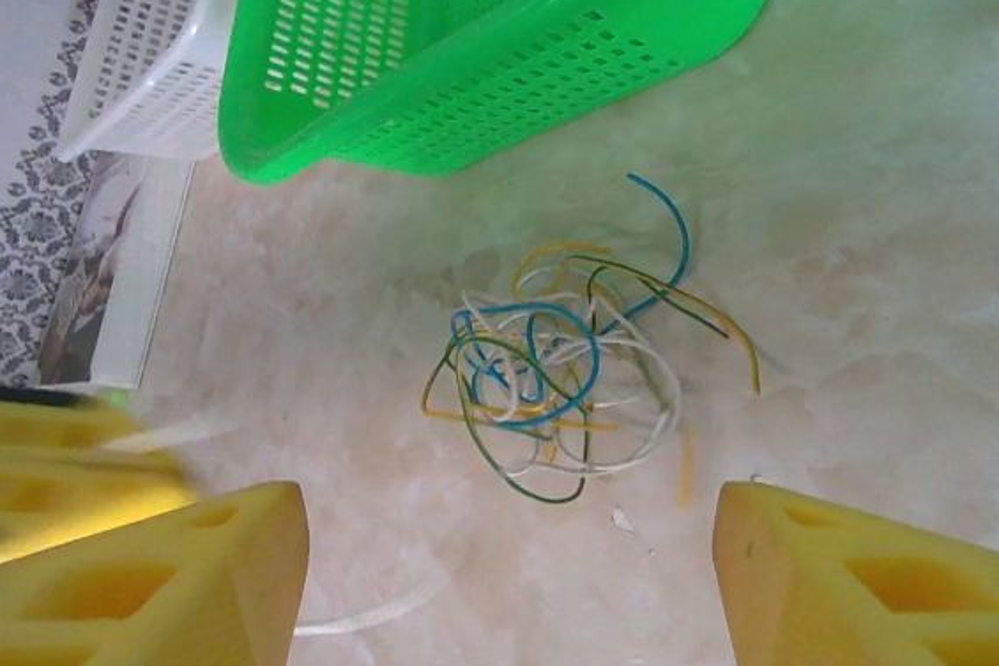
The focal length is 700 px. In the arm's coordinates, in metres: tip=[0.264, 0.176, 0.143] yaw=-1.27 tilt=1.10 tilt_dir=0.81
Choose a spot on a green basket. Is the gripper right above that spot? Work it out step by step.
Green basket: pixel (474, 108)
Going straight down, the gripper lands at: (862, 545)
Gap right in the image ≈ -0.087 m
Gap up in the image ≈ 0.153 m
Image right, in the arm's axes = (cos(yaw), sin(yaw)) = (cos(-1.27), sin(-1.27)) = (0.296, -0.955)
Image up, in the arm's axes = (-sin(yaw), cos(yaw)) = (0.955, 0.296)
Move = gap right × image right + gap up × image up = -0.087 × (0.296, -0.955) + 0.153 × (0.955, 0.296) = (0.120, 0.128) m
Goal = tip + move = (0.264, 0.176) + (0.120, 0.128) = (0.384, 0.304) m
Length of the move = √(0.120² + 0.128²) = 0.175 m
Lined up (within 0.02 m)? 0.175 ≥ 0.02, so no
